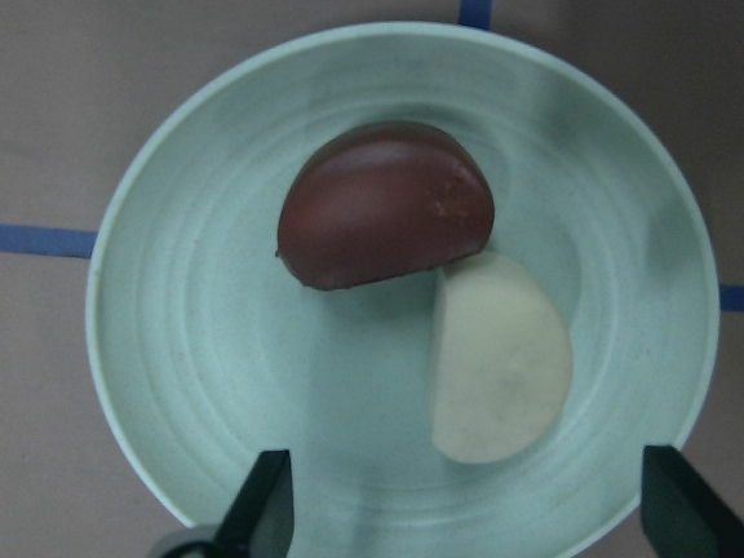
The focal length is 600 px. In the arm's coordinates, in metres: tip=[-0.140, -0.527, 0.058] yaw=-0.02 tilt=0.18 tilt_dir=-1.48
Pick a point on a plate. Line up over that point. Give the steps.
Plate: at (222, 361)
Going straight down, the gripper lands at: (456, 421)
Error right in the picture ~ -0.080 m
Error up in the picture ~ 0.003 m
Picture right, in the arm's axes = (cos(yaw), sin(yaw)) = (cos(-0.02), sin(-0.02)) = (1.000, -0.020)
Picture up, in the arm's axes = (-sin(yaw), cos(yaw)) = (0.020, 1.000)
Move = error right * picture right + error up * picture up = -0.080 * (1.000, -0.020) + 0.003 * (0.020, 1.000) = (-0.080, 0.005) m
Goal = tip + move = (-0.140, -0.527) + (-0.080, 0.005) = (-0.220, -0.522) m
Length of the move = sqrt((-0.080)**2 + 0.005**2) = 0.080 m
Lined up before the move (within 0.02 m)? 0.080 >= 0.02, so no
